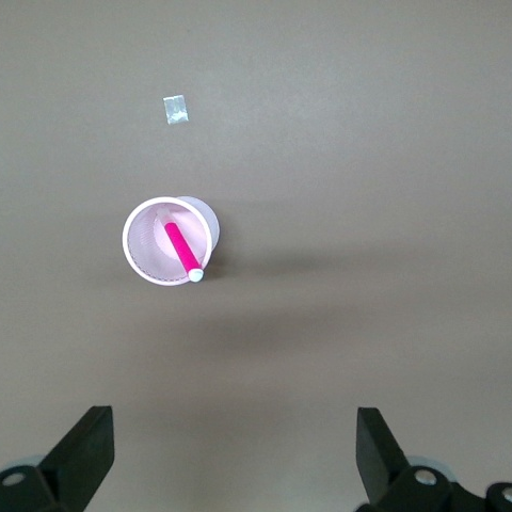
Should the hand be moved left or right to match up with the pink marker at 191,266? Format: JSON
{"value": "left"}
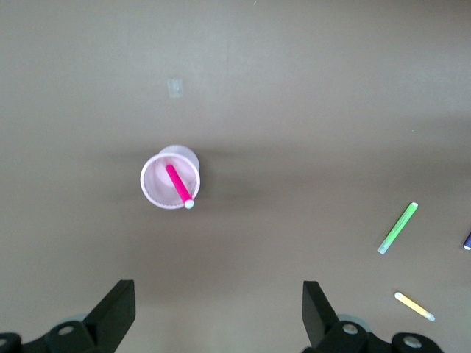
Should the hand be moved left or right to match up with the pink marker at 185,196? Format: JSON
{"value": "left"}
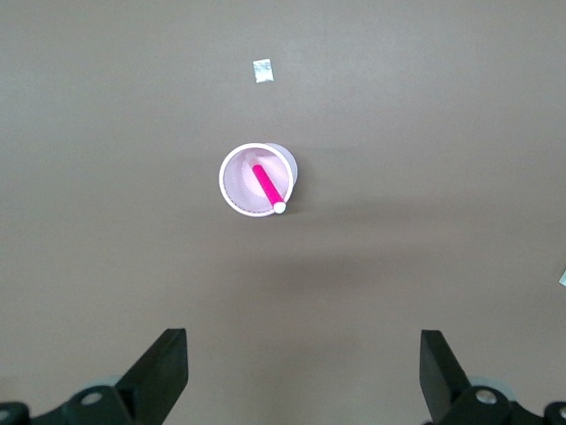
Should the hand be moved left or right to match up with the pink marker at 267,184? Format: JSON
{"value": "left"}
